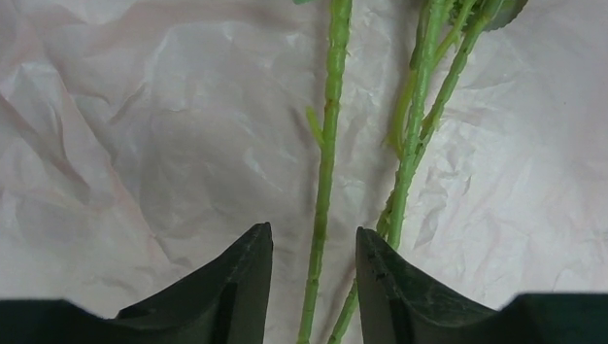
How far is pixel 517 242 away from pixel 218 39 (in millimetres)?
145

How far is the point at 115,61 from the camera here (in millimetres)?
145

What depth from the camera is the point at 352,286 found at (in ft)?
0.554

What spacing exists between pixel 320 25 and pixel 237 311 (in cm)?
10.4

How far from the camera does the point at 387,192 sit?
0.536 ft

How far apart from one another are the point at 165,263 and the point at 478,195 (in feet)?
0.419

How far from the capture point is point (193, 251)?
0.539 feet

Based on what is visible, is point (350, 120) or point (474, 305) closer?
point (474, 305)

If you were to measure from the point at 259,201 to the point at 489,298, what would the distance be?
108mm

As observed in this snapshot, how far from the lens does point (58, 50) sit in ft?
0.464

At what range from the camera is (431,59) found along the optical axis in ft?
0.451

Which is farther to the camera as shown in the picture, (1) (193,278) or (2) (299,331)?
(2) (299,331)

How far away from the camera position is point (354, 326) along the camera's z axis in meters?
0.176

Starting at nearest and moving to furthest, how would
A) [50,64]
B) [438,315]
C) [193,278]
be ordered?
[438,315] < [193,278] < [50,64]

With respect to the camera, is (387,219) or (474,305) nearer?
(474,305)

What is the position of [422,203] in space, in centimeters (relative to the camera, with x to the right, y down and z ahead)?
(4.8, 1.3, 16.7)

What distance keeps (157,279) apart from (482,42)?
154mm

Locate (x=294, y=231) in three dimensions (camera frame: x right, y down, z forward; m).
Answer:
(-0.004, 0.024, 0.167)

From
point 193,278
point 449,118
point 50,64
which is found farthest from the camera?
point 449,118

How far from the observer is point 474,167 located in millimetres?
166

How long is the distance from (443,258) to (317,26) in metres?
0.106

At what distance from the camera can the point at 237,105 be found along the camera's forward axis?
0.154 m

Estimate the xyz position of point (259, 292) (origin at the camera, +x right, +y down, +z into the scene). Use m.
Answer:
(-0.013, 0.035, 0.121)
